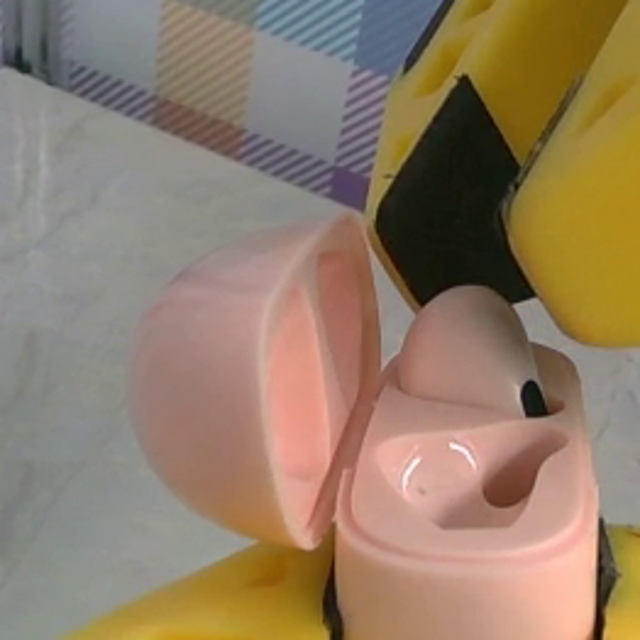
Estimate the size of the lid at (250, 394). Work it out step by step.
Physical size ~ 2.4 cm
Endpoints: (226, 525), (281, 230)
Size in the image = sqrt((281 - 226)**2 + (525 - 230)**2) = 300 px
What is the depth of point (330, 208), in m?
0.699
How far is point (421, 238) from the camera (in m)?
0.105
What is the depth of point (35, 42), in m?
0.814
